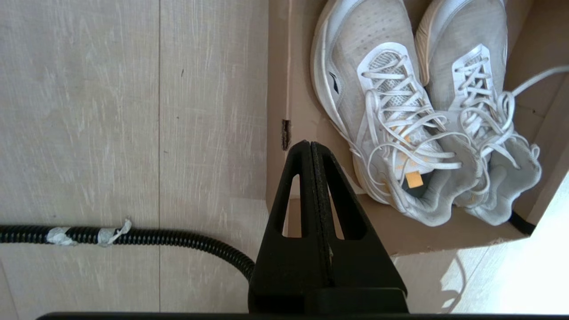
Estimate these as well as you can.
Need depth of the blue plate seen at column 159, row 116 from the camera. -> I can't answer that: there isn't a blue plate in the photo.
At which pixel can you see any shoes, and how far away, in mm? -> column 400, row 116, 283 millimeters
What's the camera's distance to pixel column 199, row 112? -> Approx. 375 millimeters
